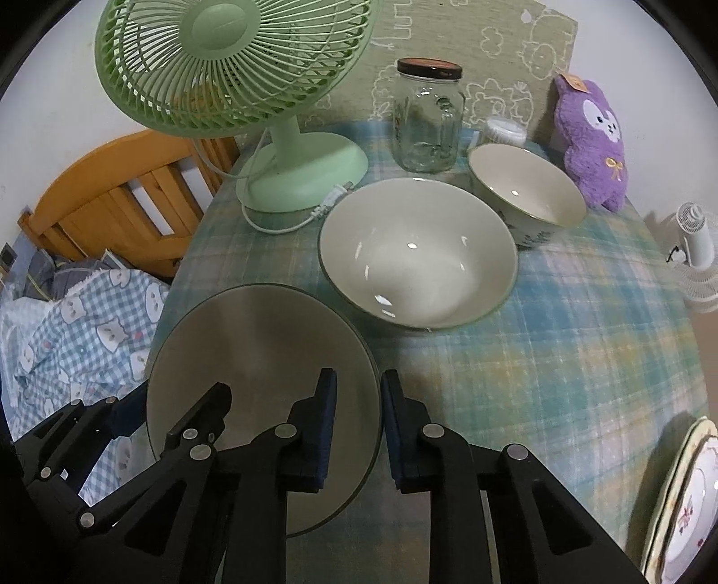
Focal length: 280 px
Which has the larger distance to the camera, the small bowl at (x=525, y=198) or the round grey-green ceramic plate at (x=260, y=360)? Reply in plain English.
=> That's the small bowl.
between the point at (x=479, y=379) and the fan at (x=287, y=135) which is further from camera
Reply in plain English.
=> My answer is the fan at (x=287, y=135).
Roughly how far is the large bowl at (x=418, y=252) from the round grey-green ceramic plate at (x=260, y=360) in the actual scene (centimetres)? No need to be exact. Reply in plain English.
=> My estimate is 14 cm.
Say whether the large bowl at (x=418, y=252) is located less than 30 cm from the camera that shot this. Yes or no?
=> yes
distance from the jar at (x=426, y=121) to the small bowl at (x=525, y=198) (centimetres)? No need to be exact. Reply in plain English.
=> Best guess: 13 cm.
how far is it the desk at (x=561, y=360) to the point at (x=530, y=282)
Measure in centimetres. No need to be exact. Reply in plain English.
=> Roughly 8 cm.
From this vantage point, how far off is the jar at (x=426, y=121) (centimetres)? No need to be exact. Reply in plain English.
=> It's roughly 24 cm from the lens.
